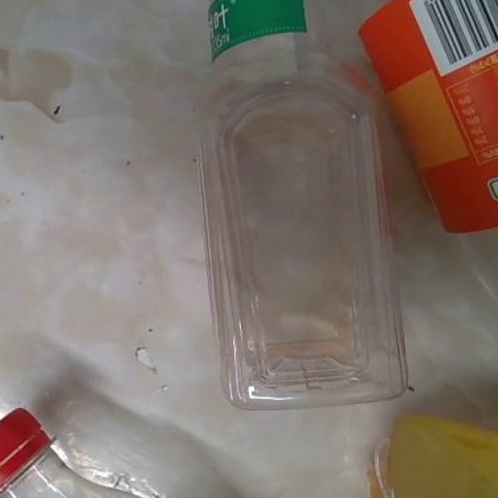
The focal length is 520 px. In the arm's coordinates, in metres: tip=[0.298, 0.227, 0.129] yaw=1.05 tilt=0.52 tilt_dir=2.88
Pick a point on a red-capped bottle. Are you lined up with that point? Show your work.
Red-capped bottle: pixel (60, 484)
Spot straight below the gripper: (216, 346)
Offset right in the picture ≈ -0.066 m
Offset up in the picture ≈ -0.058 m
Picture right, in the arm's axes = (cos(yaw), sin(yaw)) = (cos(1.05), sin(1.05)) = (0.498, 0.867)
Picture up, in the arm's axes = (-sin(yaw), cos(yaw)) = (-0.867, 0.498)
Move = offset right × picture right + offset up × picture up = -0.066 × (0.498, 0.867) + (-0.058) × (-0.867, 0.498) = (0.017, -0.086) m
Goal = tip + move = (0.298, 0.227) + (0.017, -0.086) = (0.315, 0.141) m
Distance to move = √(0.017² + (-0.086)²) = 0.088 m
Lined up (within 0.02 m)? 0.088 ≥ 0.02, so no
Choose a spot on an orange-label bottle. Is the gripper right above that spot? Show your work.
Orange-label bottle: pixel (484, 93)
Spot straight below the gripper: (216, 346)
Offset right in the picture ≈ 0.080 m
Offset up in the picture ≈ 0.080 m
Picture right, in the arm's axes = (cos(yaw), sin(yaw)) = (cos(1.05), sin(1.05)) = (0.498, 0.867)
Picture up, in the arm's axes = (-sin(yaw), cos(yaw)) = (-0.867, 0.498)
Move = offset right × picture right + offset up × picture up = 0.080 × (0.498, 0.867) + 0.080 × (-0.867, 0.498) = (-0.030, 0.109) m
Goal = tip + move = (0.298, 0.227) + (-0.030, 0.109) = (0.268, 0.336) m
Distance to move = √((-0.030)² + 0.109²) = 0.113 m
Lined up (within 0.02 m)? 0.113 ≥ 0.02, so no
